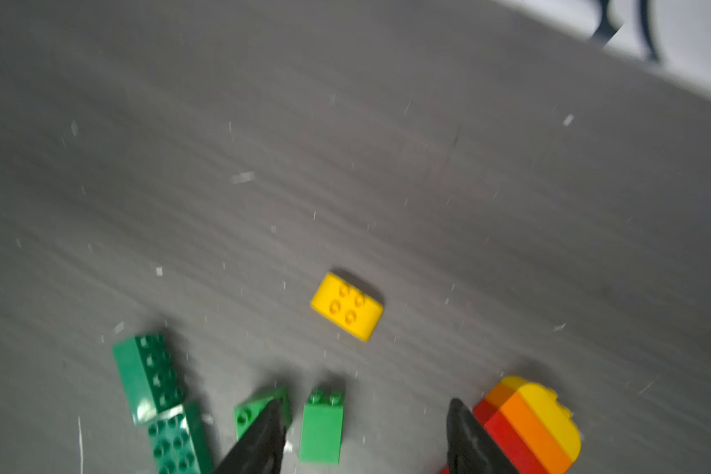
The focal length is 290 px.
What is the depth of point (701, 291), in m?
0.282
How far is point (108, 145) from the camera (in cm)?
30.0
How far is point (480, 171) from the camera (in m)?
0.302
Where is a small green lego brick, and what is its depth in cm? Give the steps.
Location: (320, 446)
Endpoints: (302, 424), (341, 428)
Apparent size = √((341 − 302)² + (428 − 424)²) = 39 px
True size ≈ 3.0 cm
Depth = focal length × true size ÷ apparent size = 290 × 3.0 ÷ 39 = 22.3 cm
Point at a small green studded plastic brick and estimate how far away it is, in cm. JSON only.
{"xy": [183, 462], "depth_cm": 22.7}
